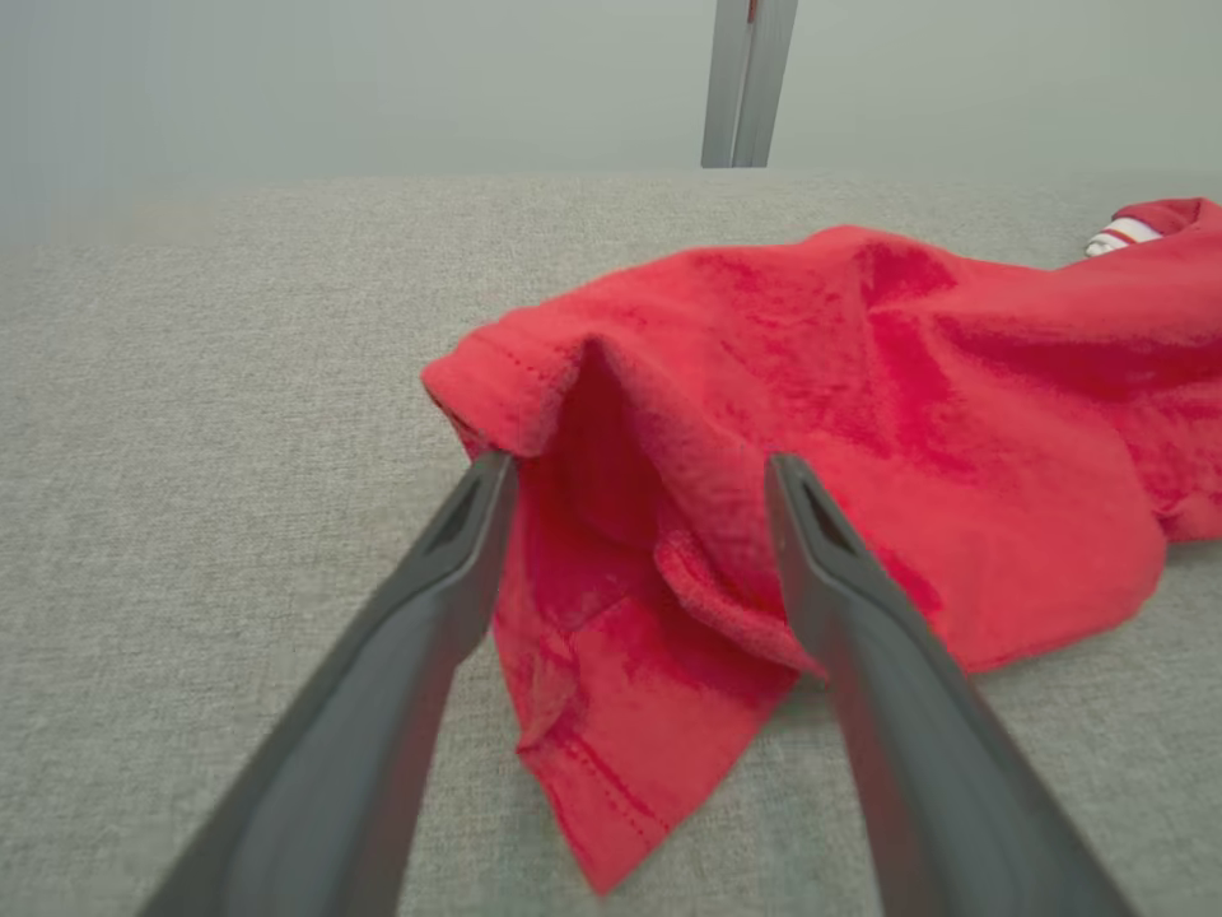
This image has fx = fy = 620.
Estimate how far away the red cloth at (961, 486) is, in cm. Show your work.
True size ≈ 12.3 cm
Opposite edges: (837, 230), (1042, 651)
Size in the image = √((1042 − 837)² + (651 − 230)²) = 468 px
Depth = focal length × true size / size in the image = 620 × 12.3 / 468 = 16.3 cm
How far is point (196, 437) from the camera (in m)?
0.198
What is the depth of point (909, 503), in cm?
16.3
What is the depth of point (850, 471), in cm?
16.8
